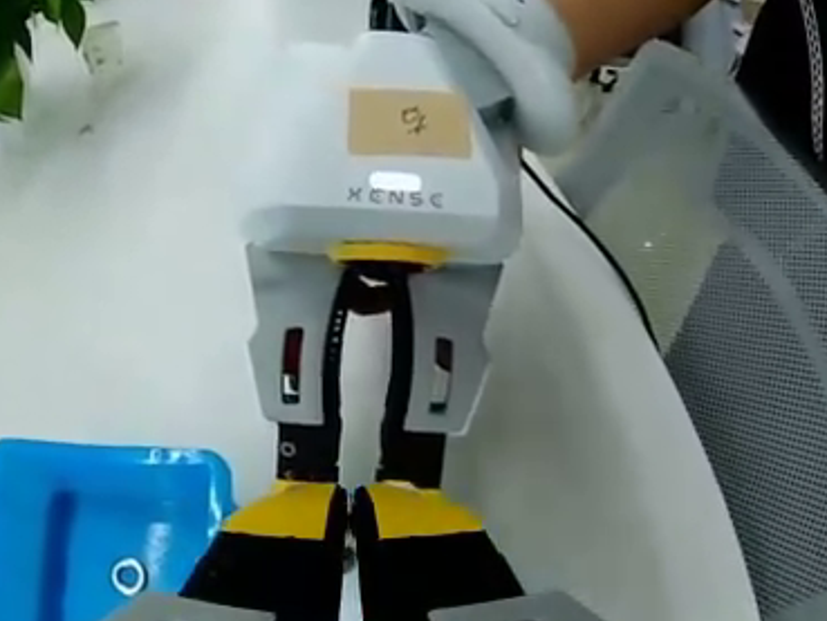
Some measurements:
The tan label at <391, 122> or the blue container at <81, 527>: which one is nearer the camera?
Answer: the tan label
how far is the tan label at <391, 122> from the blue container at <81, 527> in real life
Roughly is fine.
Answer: about 24 centimeters
